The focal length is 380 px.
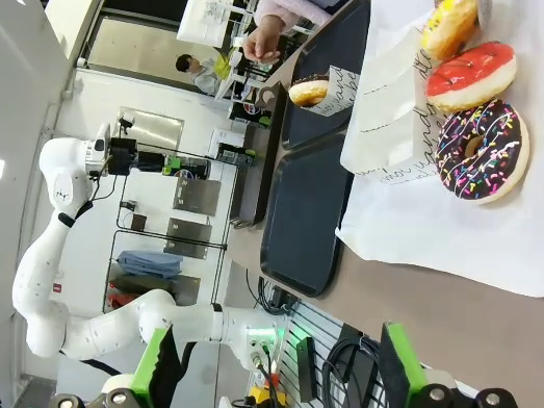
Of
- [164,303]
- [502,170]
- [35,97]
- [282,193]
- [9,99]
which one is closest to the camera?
[502,170]

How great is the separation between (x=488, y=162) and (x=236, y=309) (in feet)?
3.119

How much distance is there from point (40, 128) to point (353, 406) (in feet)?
12.752

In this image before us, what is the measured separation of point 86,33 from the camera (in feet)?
12.232

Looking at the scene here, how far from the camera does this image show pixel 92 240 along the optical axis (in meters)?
3.973

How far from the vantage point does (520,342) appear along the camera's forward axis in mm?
237

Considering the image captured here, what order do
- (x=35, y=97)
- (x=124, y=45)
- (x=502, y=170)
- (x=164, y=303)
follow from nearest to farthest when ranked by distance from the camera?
(x=502, y=170), (x=164, y=303), (x=35, y=97), (x=124, y=45)

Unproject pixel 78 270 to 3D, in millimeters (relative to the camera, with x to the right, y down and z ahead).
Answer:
(-2251, 745, 3938)

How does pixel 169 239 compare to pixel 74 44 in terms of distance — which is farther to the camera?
pixel 169 239

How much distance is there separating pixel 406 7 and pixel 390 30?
39mm

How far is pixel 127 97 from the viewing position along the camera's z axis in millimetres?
3956

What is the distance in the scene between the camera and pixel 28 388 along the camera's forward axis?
10.901ft

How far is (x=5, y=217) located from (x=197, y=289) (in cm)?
243.5

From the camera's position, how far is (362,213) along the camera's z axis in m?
0.446

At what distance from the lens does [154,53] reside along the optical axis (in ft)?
13.232

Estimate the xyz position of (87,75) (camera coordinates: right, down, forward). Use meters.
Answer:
(-2.097, -1.501, 3.804)

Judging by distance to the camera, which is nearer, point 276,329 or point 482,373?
point 482,373

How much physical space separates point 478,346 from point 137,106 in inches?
168.20

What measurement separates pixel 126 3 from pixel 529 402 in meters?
4.894

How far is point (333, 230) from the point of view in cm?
57.2

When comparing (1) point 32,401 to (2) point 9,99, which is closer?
(2) point 9,99

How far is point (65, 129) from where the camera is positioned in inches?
147.88

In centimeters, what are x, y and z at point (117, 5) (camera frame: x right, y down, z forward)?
(-184.6, -241.6, 384.7)
